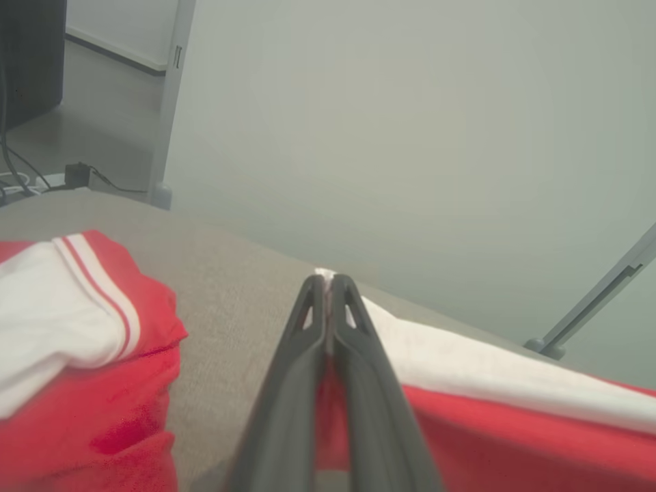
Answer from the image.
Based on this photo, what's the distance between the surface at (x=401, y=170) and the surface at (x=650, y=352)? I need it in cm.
about 81.6 cm
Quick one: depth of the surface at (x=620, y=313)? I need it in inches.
about 29.5 in
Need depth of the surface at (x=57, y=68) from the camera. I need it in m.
about 1.190 m
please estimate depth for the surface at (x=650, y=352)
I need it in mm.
about 793 mm
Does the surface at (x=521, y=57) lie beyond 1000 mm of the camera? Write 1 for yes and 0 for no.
0
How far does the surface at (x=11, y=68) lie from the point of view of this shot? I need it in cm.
about 93.1 cm
